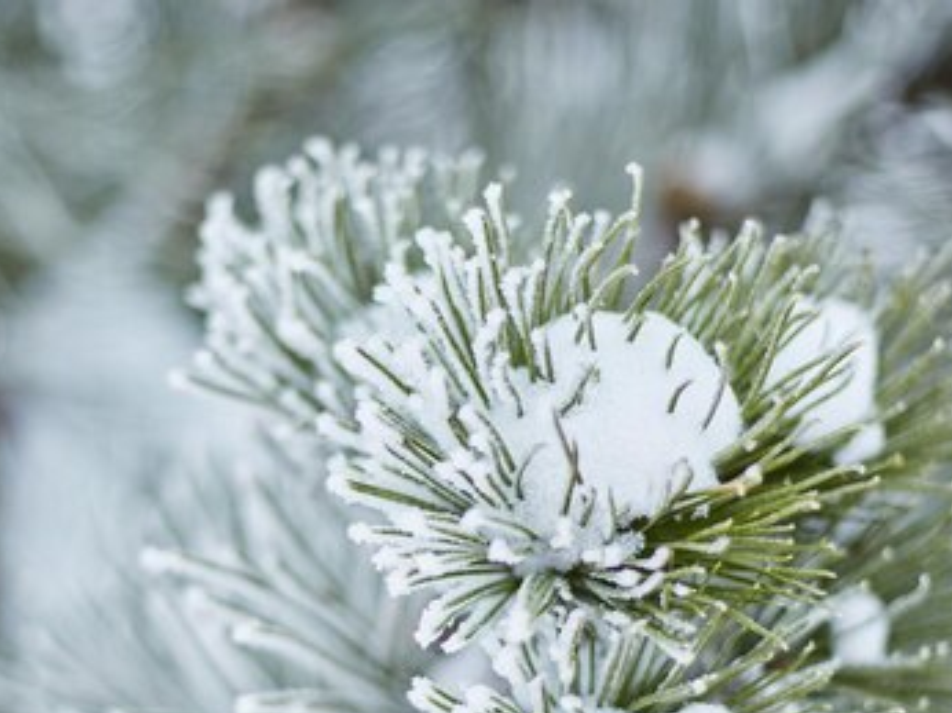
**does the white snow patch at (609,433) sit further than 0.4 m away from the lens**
No.

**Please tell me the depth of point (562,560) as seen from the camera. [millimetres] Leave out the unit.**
259

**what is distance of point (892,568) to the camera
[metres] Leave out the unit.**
0.292

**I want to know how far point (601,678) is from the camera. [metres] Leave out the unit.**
0.267

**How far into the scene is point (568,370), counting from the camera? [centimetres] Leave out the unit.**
25.5

